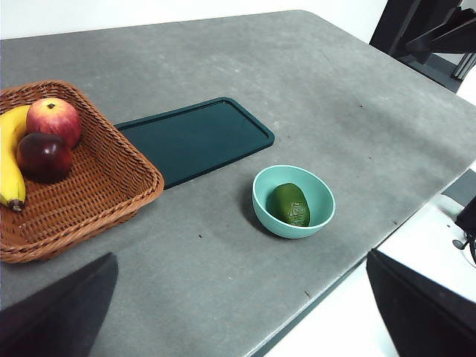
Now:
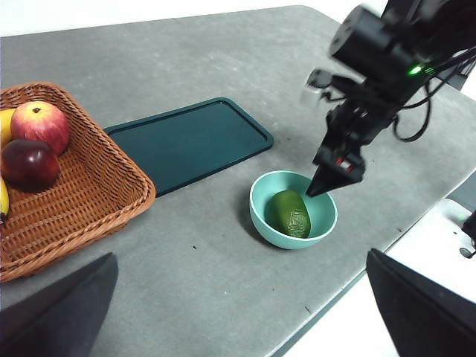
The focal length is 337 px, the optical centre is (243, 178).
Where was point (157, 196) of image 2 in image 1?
[164, 188]
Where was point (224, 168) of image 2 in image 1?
[228, 163]
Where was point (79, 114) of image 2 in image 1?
[90, 110]
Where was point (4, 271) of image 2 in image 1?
[25, 252]
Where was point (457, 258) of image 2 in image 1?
[450, 250]
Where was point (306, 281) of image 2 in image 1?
[305, 268]
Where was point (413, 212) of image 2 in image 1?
[408, 206]
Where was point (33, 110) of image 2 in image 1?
[47, 106]
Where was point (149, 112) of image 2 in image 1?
[155, 110]
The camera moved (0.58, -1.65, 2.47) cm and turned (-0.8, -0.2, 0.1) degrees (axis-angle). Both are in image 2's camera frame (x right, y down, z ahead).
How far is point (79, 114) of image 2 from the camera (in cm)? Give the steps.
Same point in image 1: (90, 110)
Lens distortion: small
Corrected for the turn = (90, 110) rotated by (0.8, 0.2, -0.1) degrees = (91, 105)
Shift in x = 91 - 79 = 12 px
Pixels from centre = 91 - 243 = -152 px
Depth = (focal length · move right - pixels from centre · move ahead) / shift = (337 · 0.58 - (-152) · 2.47) / 12 = (195.46 - (-375.44)) / 12 = 570.9 / 12 = 47.6 cm
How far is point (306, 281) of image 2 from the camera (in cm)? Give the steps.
Same point in image 1: (305, 268)
Lens distortion: small
Corrected for the turn = (305, 268) rotated by (0.8, 0.2, -0.1) degrees = (306, 263)
Shift in y = 263 - 281 = -18 px
Pixels from centre = 263 - 178 = 85 px
Depth = (focal length · move down - pixels from centre · move ahead) / shift = (337 · (-1.65) - 85 · 2.47) / (-18) = (-556.05 - 209.95) / (-18) = -766 / (-18) = 42.6 cm
